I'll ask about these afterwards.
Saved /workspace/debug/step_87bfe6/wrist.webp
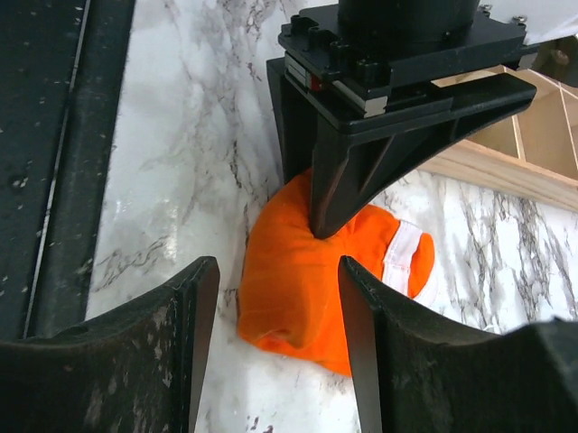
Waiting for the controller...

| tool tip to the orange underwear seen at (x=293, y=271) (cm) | 2.8 |
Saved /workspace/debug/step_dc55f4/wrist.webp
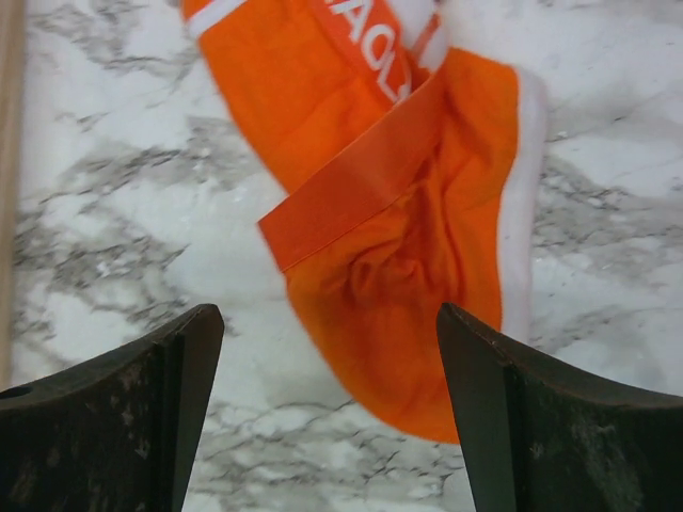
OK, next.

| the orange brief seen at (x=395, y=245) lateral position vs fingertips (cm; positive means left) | -2.8 |
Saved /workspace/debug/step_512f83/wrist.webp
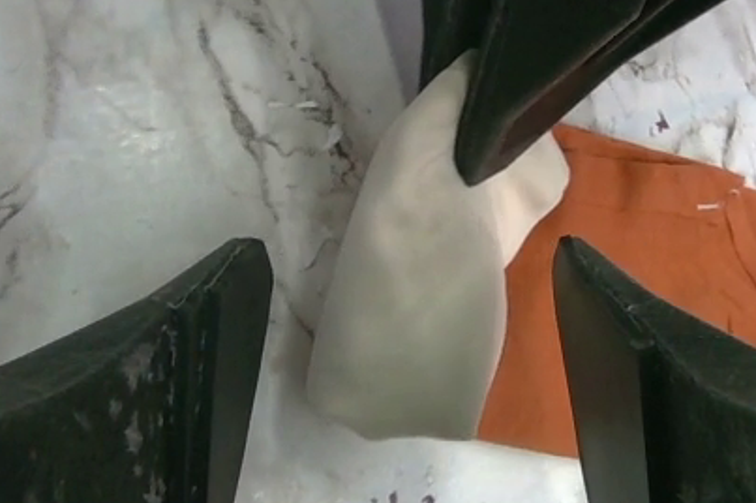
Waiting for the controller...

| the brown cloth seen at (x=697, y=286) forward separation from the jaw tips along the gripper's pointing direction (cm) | 3.3 |
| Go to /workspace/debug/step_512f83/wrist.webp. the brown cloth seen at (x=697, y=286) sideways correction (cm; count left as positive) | -8.4 |
